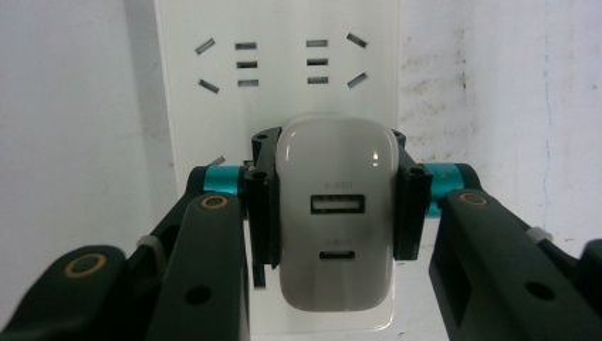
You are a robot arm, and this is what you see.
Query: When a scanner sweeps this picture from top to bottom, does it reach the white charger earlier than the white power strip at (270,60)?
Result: no
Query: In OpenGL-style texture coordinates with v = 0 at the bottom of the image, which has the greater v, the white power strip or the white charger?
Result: the white power strip
